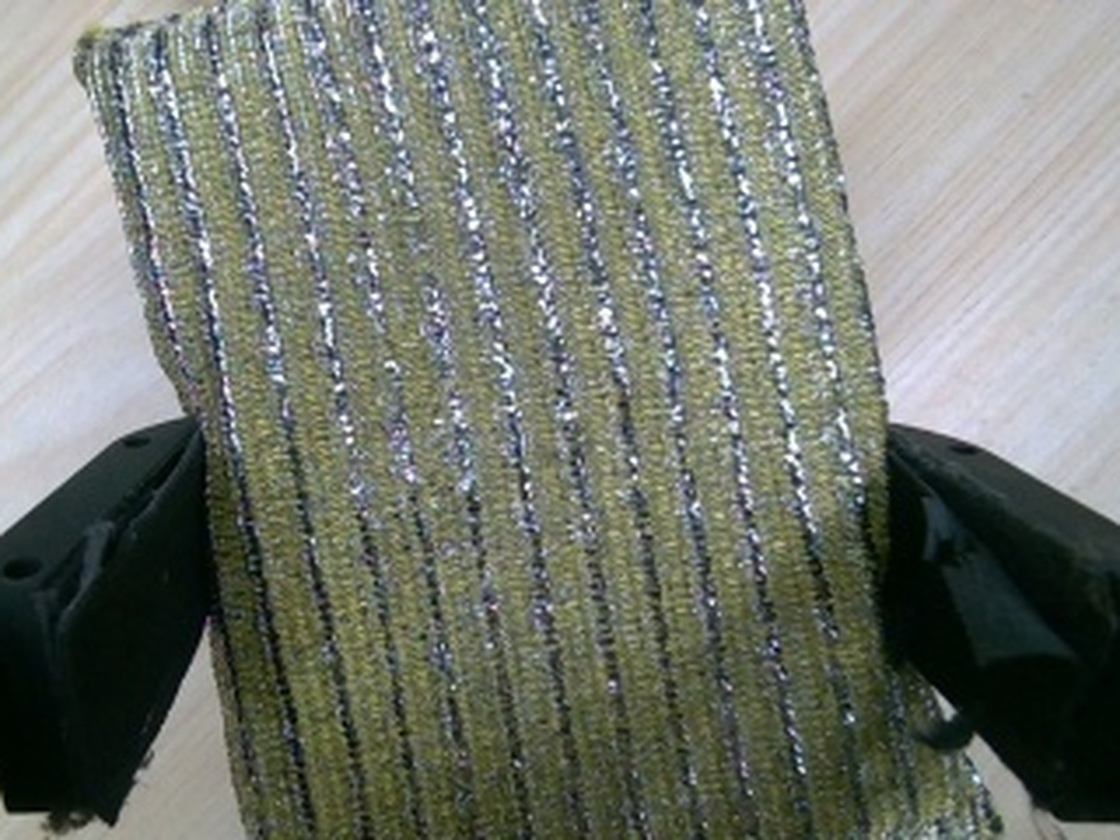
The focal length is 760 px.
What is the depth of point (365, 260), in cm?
9.2
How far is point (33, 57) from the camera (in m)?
0.170
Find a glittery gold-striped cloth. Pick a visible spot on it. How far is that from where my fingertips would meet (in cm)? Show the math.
Where the fingertips would meet: pixel (537, 470), depth ≈ 11.4 cm
Glittery gold-striped cloth: pixel (495, 260), depth ≈ 9.2 cm
Ahead = object depth − fingertip depth = 9.2 − 11.4 = -2.2 cm
Right of the fingertips ≈ -0.7 cm
Down from the fingertips ≈ -2.7 cm
Straight-line distance = √(ahead² + right² + down²) = √((-2.2)² + (-0.7)² + (-2.7)²) = 3.6 cm
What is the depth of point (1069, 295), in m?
0.159
